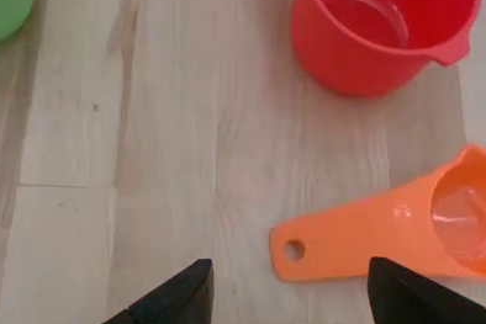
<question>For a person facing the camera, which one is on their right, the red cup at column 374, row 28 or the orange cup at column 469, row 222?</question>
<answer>the red cup</answer>
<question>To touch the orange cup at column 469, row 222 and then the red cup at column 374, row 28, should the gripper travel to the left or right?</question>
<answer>left</answer>
